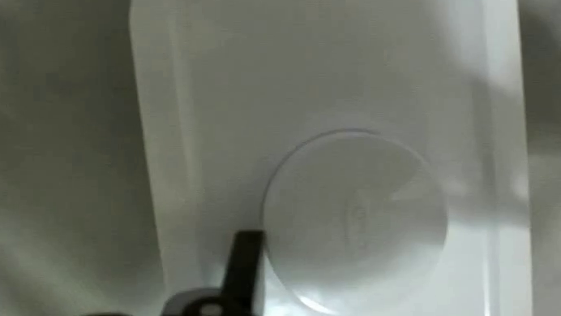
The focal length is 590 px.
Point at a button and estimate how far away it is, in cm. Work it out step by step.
Pixel: (357, 220)
Endpoints: (323, 138), (382, 305)
Span in the image = √((382 - 323)² + (305 - 138)²) = 177 px
True span ≈ 5.6 cm
Distance from the camera = focal length × true span / span in the image = 590 × 5.6 / 177 = 18.7 cm
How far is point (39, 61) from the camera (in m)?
0.18
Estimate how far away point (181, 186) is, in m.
0.18
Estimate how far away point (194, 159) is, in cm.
17.9
